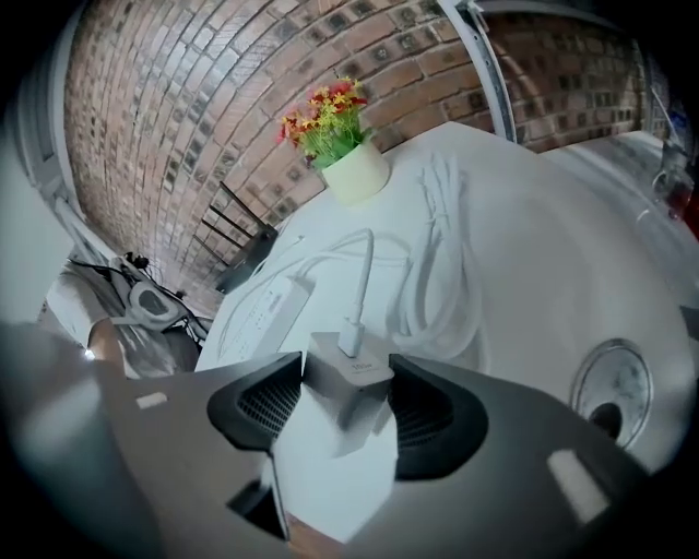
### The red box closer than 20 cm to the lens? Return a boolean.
I can't spot any red box.

### What is the distance between the camera and the charger? Answer in a sentence.
The range from the camera to the charger is 6.9 cm.

